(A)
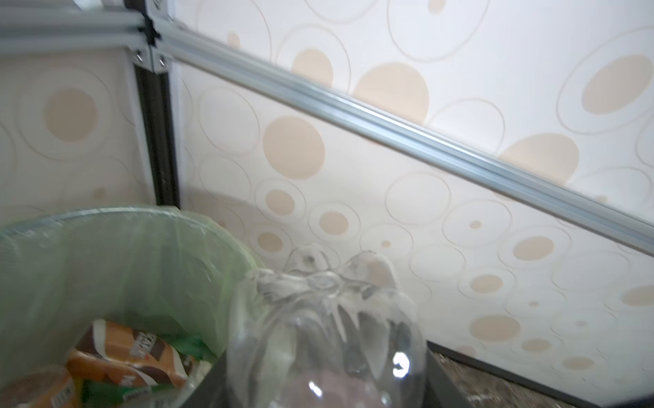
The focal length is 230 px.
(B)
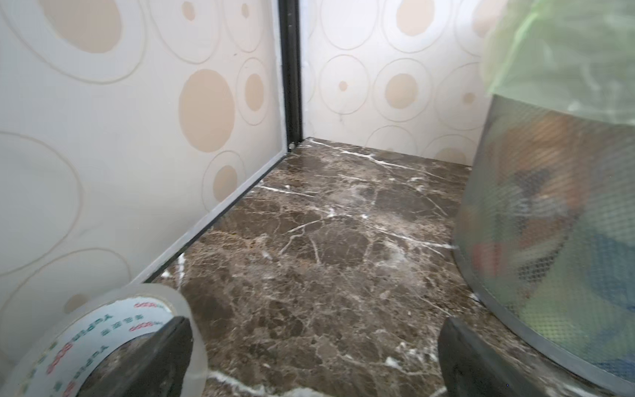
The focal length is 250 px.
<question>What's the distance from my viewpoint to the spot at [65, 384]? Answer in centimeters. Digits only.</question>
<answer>16.9</answer>
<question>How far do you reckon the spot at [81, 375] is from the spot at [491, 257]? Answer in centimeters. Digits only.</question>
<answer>33.2</answer>
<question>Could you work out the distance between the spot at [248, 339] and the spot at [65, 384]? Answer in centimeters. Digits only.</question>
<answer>11.9</answer>
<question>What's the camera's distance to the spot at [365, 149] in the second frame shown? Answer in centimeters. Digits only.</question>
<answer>48.1</answer>
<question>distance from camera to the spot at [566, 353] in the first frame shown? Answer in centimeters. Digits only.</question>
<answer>55.5</answer>
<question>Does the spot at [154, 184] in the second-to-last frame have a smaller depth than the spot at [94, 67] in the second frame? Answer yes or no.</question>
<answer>No.</answer>
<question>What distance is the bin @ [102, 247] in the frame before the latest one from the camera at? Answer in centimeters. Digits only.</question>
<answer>25.1</answer>
